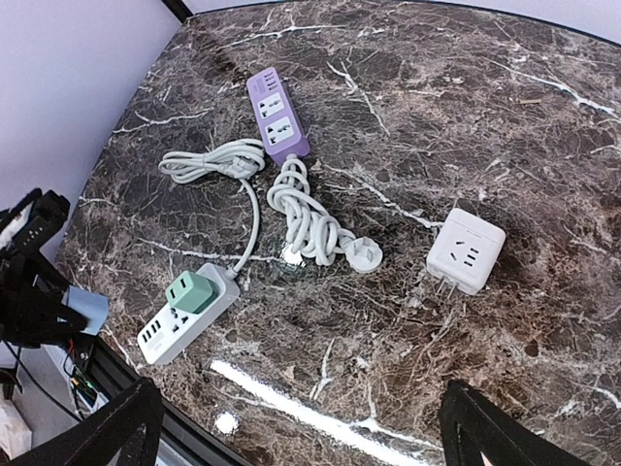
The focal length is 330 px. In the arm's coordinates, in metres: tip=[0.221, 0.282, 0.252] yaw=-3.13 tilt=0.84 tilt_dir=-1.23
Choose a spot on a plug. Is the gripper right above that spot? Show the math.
Plug: at (462, 256)
Going straight down, the gripper lands at: (387, 360)
Error right in the picture ≈ 0.076 m
Error up in the picture ≈ 0.084 m
Picture right, in the arm's axes = (cos(yaw), sin(yaw)) = (cos(-3.13), sin(-3.13)) = (-1.000, -0.012)
Picture up, in the arm's axes = (-sin(yaw), cos(yaw)) = (0.012, -1.000)
Move = error right × picture right + error up × picture up = 0.076 × (-1.000, -0.012) + 0.084 × (0.012, -1.000) = (-0.075, -0.085) m
Goal = tip + move = (0.221, 0.282) + (-0.075, -0.085) = (0.146, 0.197) m
Length of the move = √((-0.075)² + (-0.085)²) = 0.113 m
Lined up (within 0.02 m)? 0.113 ≥ 0.02, so no
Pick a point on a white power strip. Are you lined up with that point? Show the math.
White power strip: at (173, 329)
Going straight down, the gripper lands at: (387, 360)
Error right in the picture ≈ -0.251 m
Error up in the picture ≈ 0.034 m
Picture right, in the arm's axes = (cos(yaw), sin(yaw)) = (cos(-3.13), sin(-3.13)) = (-1.000, -0.012)
Picture up, in the arm's axes = (-sin(yaw), cos(yaw)) = (0.012, -1.000)
Move = error right × picture right + error up × picture up = -0.251 × (-1.000, -0.012) + 0.034 × (0.012, -1.000) = (0.251, -0.031) m
Goal = tip + move = (0.221, 0.282) + (0.251, -0.031) = (0.472, 0.251) m
Length of the move = √(0.251² + (-0.031)²) = 0.253 m
Lined up (within 0.02 m)? 0.253 ≥ 0.02, so no
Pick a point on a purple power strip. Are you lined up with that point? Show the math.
Purple power strip: at (283, 136)
Going straight down, the gripper lands at: (387, 360)
Error right in the picture ≈ -0.101 m
Error up in the picture ≈ 0.264 m
Picture right, in the arm's axes = (cos(yaw), sin(yaw)) = (cos(-3.13), sin(-3.13)) = (-1.000, -0.012)
Picture up, in the arm's axes = (-sin(yaw), cos(yaw)) = (0.012, -1.000)
Move = error right × picture right + error up × picture up = -0.101 × (-1.000, -0.012) + 0.264 × (0.012, -1.000) = (0.104, -0.263) m
Goal = tip + move = (0.221, 0.282) + (0.104, -0.263) = (0.325, 0.019) m
Length of the move = √(0.104² + (-0.263)²) = 0.283 m
Lined up (within 0.02 m)? 0.283 ≥ 0.02, so no
